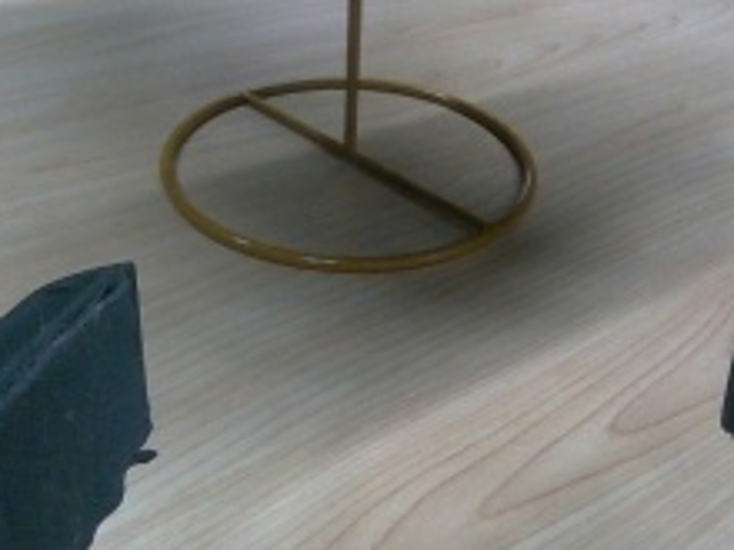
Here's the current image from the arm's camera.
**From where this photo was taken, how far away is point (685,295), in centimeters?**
25.6

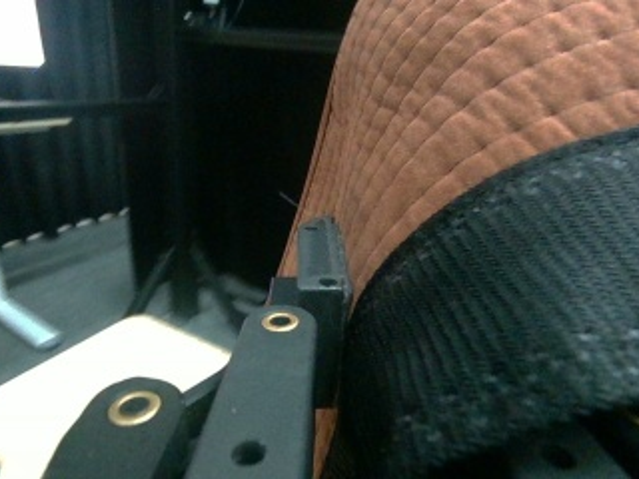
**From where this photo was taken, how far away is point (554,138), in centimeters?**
7.5

